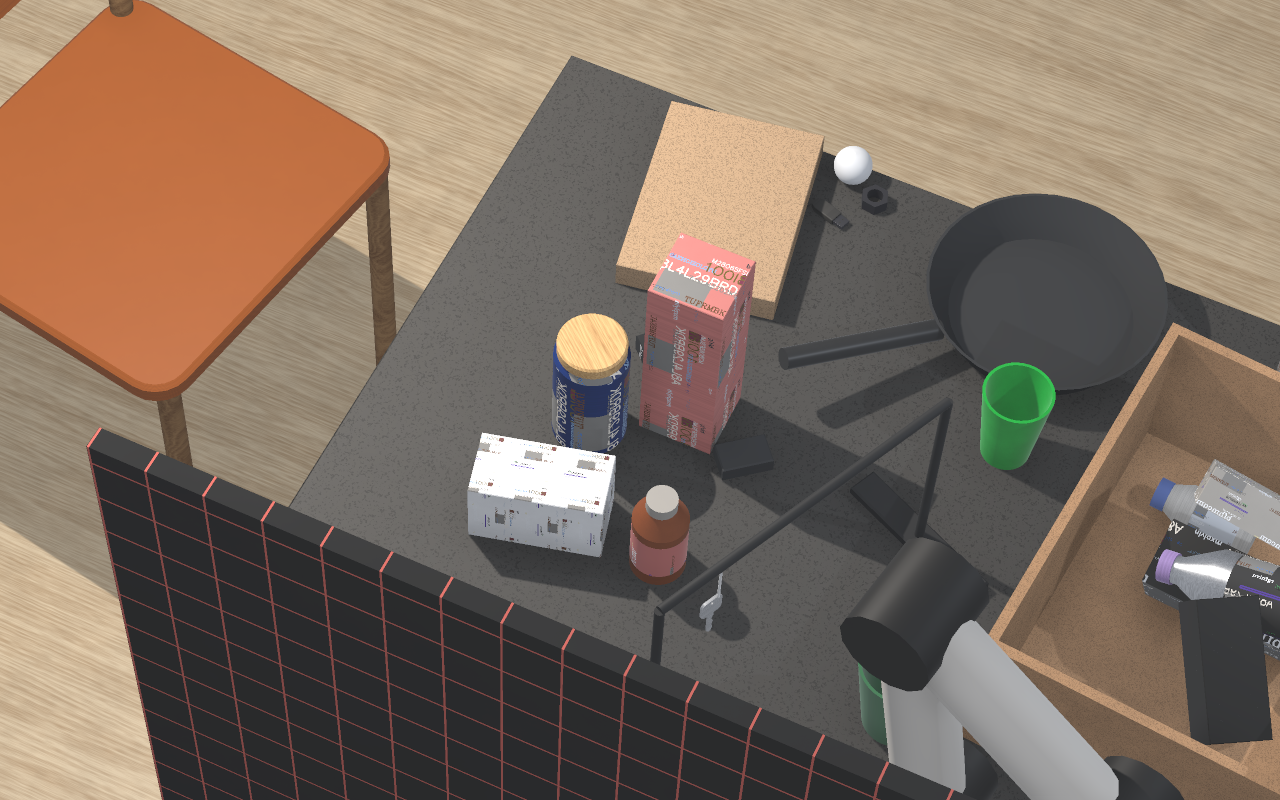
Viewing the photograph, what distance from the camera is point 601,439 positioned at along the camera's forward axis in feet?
9.479

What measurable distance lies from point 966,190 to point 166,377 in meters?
1.260

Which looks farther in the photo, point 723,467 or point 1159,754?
point 723,467

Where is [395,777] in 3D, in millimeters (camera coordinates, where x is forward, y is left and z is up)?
(2604, 211, -325)

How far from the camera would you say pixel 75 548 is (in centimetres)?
373.6

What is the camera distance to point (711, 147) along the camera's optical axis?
10.143 feet

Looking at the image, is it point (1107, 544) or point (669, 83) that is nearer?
point (1107, 544)

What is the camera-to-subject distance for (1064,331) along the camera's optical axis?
3.013m

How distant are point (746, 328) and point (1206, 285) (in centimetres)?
134.3

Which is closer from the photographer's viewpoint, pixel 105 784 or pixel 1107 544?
pixel 1107 544

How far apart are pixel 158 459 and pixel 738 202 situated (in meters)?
0.874

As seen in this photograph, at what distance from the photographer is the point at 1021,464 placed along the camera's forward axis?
2.924 m

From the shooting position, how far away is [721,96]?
13.693 ft

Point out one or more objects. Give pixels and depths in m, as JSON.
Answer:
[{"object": "box", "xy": [541, 494], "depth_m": 2.797}]

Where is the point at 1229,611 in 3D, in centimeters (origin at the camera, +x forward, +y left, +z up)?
(260.8, -50.9, -18.3)

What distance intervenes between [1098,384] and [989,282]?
0.589ft

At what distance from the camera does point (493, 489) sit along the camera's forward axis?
9.181 ft

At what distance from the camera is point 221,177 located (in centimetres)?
348.6
